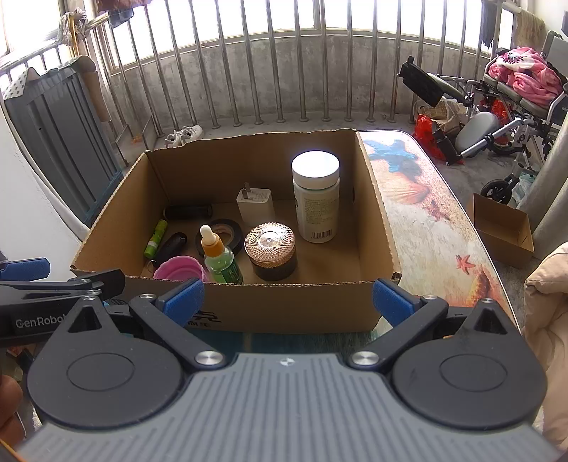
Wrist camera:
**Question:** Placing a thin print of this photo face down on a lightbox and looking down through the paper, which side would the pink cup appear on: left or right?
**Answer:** right

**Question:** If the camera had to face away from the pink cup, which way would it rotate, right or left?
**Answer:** right

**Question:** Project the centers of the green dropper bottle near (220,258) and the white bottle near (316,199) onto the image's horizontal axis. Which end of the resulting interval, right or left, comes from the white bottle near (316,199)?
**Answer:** right

